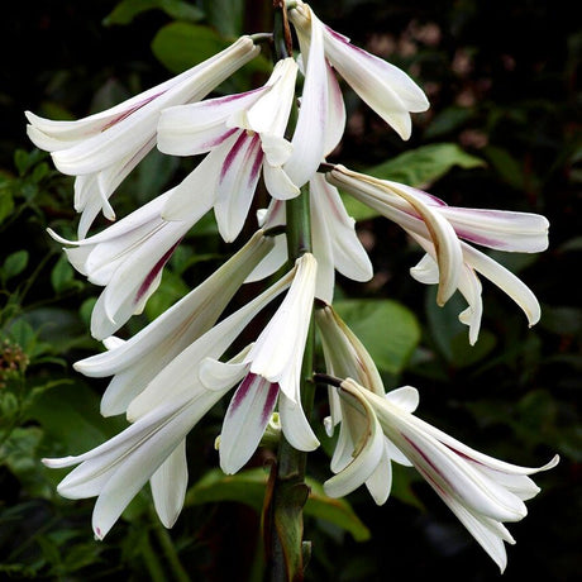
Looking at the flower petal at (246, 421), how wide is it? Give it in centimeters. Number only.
2.5
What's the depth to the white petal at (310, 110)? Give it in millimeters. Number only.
920
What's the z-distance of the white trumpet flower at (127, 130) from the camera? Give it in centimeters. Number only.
97.1
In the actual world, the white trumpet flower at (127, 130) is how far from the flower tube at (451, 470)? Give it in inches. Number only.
11.9
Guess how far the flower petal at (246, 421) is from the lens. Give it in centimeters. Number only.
91.2
